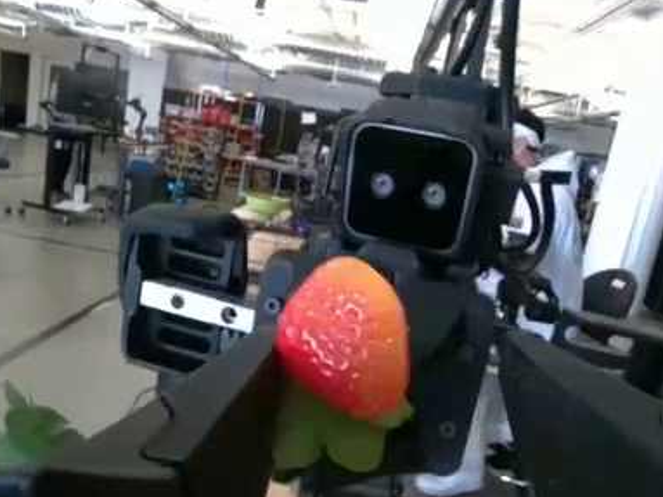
(1) How far away does the strawberry at pixel (343, 350) sit from the point where this was shot?
[A] 0.06 metres
[B] 0.10 metres
[C] 0.04 metres
Solution: B
